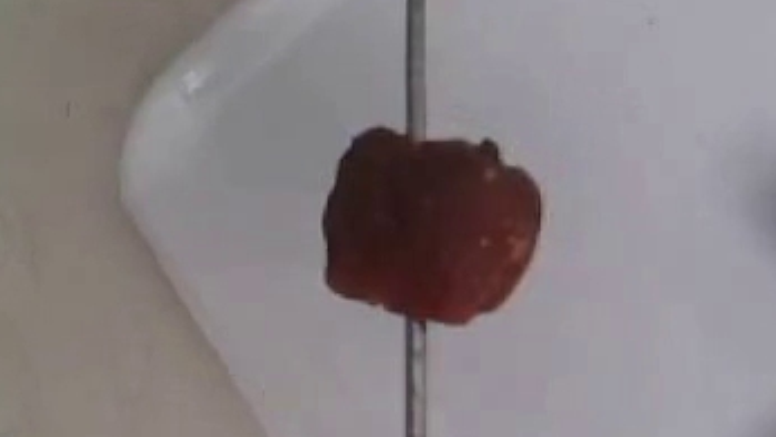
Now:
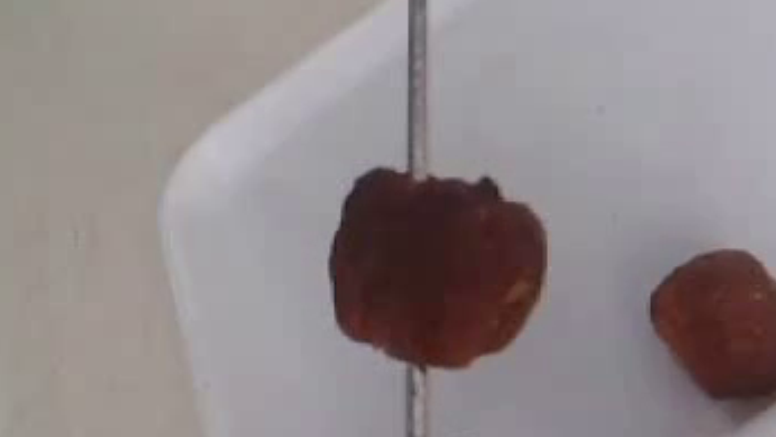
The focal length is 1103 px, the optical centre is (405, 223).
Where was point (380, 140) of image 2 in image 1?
[376, 74]
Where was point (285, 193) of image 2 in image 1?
[272, 146]
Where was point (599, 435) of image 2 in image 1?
[761, 392]
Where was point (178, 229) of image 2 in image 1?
[148, 202]
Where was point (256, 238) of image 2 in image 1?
[251, 203]
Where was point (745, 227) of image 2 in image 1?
out of view
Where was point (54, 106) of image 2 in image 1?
out of view
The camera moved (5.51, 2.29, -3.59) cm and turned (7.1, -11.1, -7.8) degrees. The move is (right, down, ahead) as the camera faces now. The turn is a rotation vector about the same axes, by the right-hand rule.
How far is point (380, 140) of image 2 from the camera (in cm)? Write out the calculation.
Same point in image 1: (376, 74)
Lens distortion: small
With the camera's turn undone = (376, 74) rotated by (-7.1, 11.1, 7.8) degrees = (602, 222)
Parallax in x = 602 - 380 = 222 px
Pixels from centre = 602 - 405 = 197 px
Depth = (focal length × move right - pixels from centre × move ahead) / parallax = (1103 × 5.51 - 197 × (-3.59)) / 222 = (6077.53 - (-707.23)) / 222 = 6784.76 / 222 = 30.6 cm
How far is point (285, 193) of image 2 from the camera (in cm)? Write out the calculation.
Same point in image 1: (272, 146)
Lens distortion: small
With the camera's turn undone = (272, 146) rotated by (-7.1, 11.1, 7.8) degrees = (488, 280)
Parallax in x = 488 - 285 = 203 px
Pixels from centre = 488 - 405 = 83 px
Depth = (focal length × move right - pixels from centre × move ahead) / parallax = (1103 × 5.51 - 83 × (-3.59)) / 203 = (6077.53 - (-297.97)) / 203 = 6375.5 / 203 = 31.4 cm
